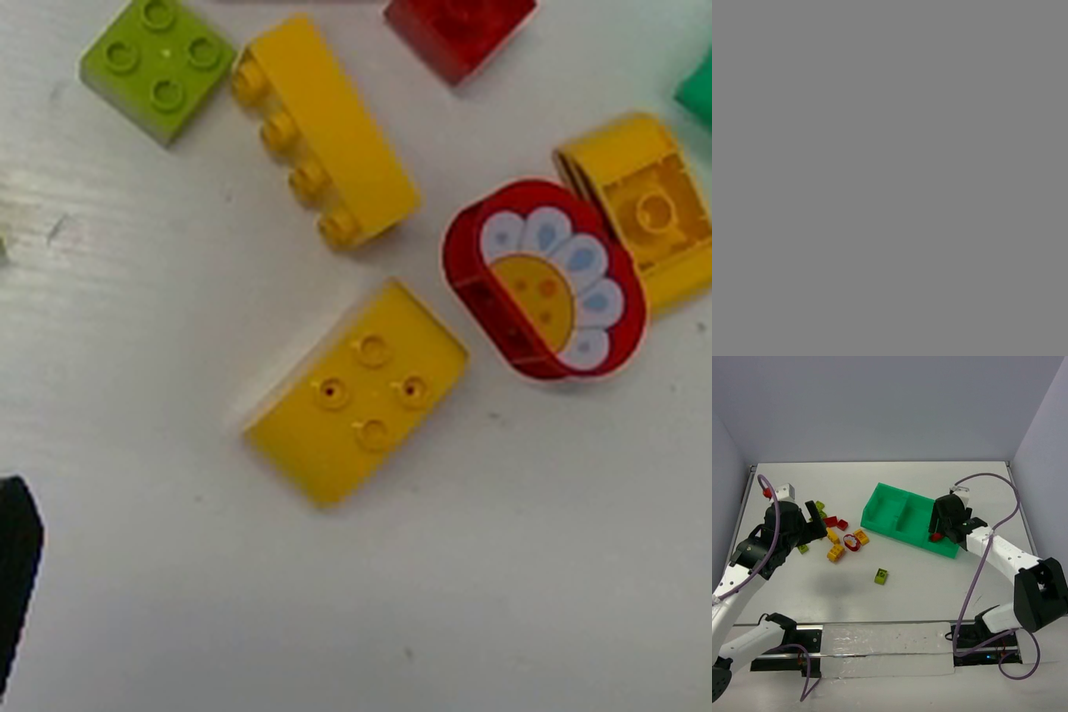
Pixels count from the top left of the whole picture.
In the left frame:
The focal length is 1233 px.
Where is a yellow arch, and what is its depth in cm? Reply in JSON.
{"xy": [644, 205], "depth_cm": 38.6}
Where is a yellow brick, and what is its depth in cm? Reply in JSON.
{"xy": [356, 393], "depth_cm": 33.3}
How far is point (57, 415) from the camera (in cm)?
34.9
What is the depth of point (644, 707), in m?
0.394
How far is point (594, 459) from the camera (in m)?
0.392
